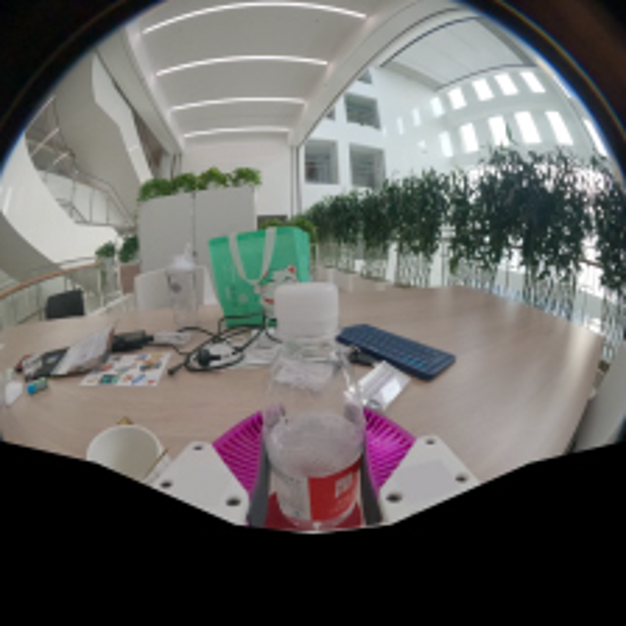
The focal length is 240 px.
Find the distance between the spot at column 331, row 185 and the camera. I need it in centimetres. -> about 570.1 cm
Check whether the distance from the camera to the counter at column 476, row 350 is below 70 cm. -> yes
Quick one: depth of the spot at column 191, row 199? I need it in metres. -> about 2.460 m
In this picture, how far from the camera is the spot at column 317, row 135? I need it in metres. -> about 5.269 m
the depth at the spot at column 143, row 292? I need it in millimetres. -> about 937 mm
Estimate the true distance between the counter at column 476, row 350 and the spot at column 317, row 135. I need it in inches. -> about 267.8 in
